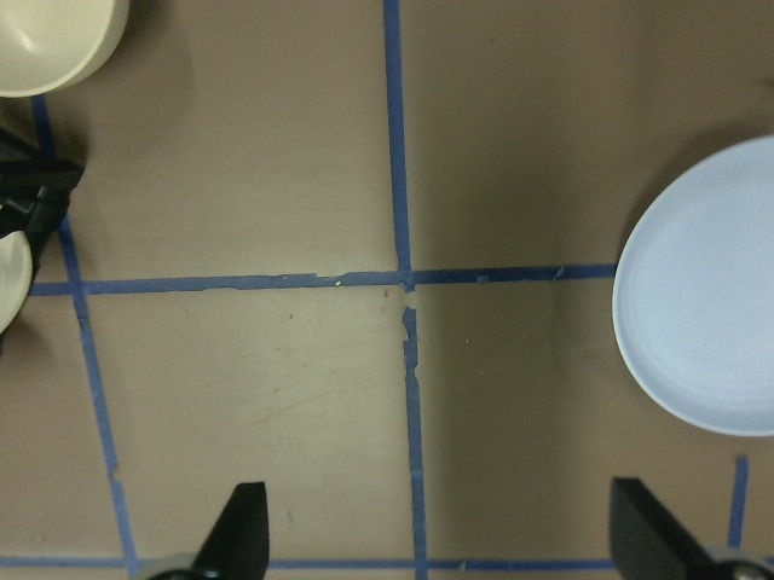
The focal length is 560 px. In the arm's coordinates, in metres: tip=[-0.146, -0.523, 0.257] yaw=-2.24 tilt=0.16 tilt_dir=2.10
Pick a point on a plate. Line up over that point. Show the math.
Plate: pixel (694, 274)
Going straight down, the gripper lands at: (427, 280)
Error right in the image: about 0.194 m
Error up in the image: about 0.006 m
Image right, in the arm's axes = (cos(yaw), sin(yaw)) = (cos(-2.24), sin(-2.24)) = (-0.620, -0.784)
Image up, in the arm's axes = (-sin(yaw), cos(yaw)) = (0.784, -0.620)
Move = error right * image right + error up * image up = 0.194 * (-0.620, -0.784) + 0.006 * (0.784, -0.620) = (-0.116, -0.156) m
New position = tip + move = (-0.146, -0.523) + (-0.116, -0.156) = (-0.262, -0.679) m
Distance to move = sqrt((-0.116)^2 + (-0.156)^2) = 0.194 m
Lined up already (within 0.02 m)? 0.194 >= 0.02, so no
